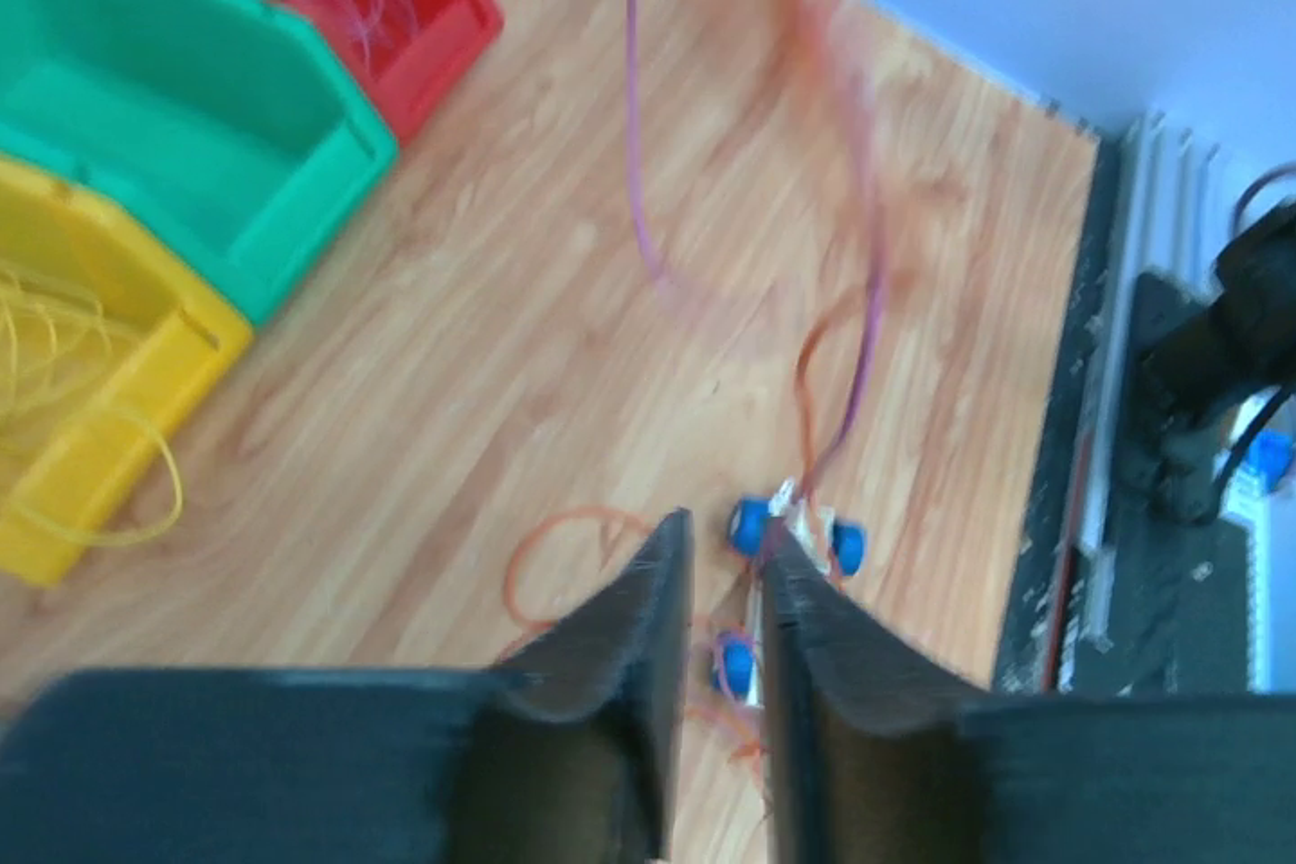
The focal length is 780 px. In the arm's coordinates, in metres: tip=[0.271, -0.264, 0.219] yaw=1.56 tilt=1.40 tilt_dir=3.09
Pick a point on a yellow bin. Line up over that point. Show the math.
Yellow bin: at (98, 341)
Spot straight below the gripper: (591, 713)
Gap right in the picture ≈ -0.219 m
Gap up in the picture ≈ 0.132 m
Picture right, in the arm's axes = (cos(yaw), sin(yaw)) = (cos(1.56), sin(1.56)) = (0.011, 1.000)
Picture up, in the arm's axes = (-sin(yaw), cos(yaw)) = (-1.000, 0.011)
Move = gap right × picture right + gap up × picture up = -0.219 × (0.011, 1.000) + 0.132 × (-1.000, 0.011) = (-0.134, -0.218) m
Goal = tip + move = (0.271, -0.264) + (-0.134, -0.218) = (0.137, -0.482) m
Distance to move = √((-0.134)² + (-0.218)²) = 0.256 m
Already lined up (within 0.02 m)? 0.256 ≥ 0.02, so no
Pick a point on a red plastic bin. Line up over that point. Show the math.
Red plastic bin: at (411, 49)
Spot straight below the gripper: (591, 713)
Gap right in the picture ≈ -0.127 m
Gap up in the picture ≈ 0.306 m
Picture right, in the arm's axes = (cos(yaw), sin(yaw)) = (cos(1.56), sin(1.56)) = (0.011, 1.000)
Picture up, in the arm's axes = (-sin(yaw), cos(yaw)) = (-1.000, 0.011)
Move = gap right × picture right + gap up × picture up = -0.127 × (0.011, 1.000) + 0.306 × (-1.000, 0.011) = (-0.307, -0.124) m
Goal = tip + move = (0.271, -0.264) + (-0.307, -0.124) = (-0.036, -0.388) m
Distance to move = √((-0.307)² + (-0.124)²) = 0.331 m
Already lined up (within 0.02 m)? 0.331 ≥ 0.02, so no
